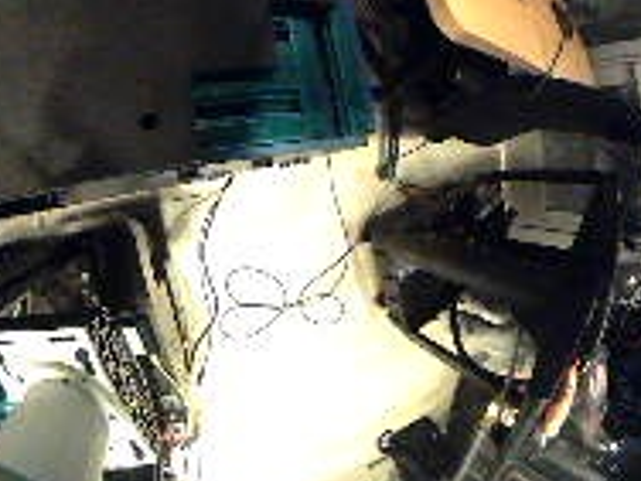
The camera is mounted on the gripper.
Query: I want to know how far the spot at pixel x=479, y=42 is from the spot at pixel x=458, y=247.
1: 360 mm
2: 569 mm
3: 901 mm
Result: 2
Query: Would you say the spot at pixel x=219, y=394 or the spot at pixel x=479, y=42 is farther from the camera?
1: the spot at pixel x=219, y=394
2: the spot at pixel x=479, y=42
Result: 1
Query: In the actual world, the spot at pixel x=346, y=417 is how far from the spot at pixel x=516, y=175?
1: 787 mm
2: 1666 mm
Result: 2
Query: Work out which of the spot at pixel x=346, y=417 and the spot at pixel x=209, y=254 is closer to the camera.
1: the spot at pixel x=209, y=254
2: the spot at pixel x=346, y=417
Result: 1
